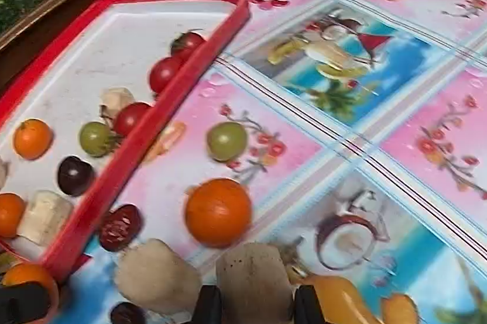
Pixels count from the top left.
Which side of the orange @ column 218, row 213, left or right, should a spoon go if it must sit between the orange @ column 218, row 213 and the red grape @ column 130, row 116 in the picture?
left
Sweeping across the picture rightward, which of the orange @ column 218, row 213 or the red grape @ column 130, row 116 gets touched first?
the red grape
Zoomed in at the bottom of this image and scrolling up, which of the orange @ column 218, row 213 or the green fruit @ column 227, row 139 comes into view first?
the orange
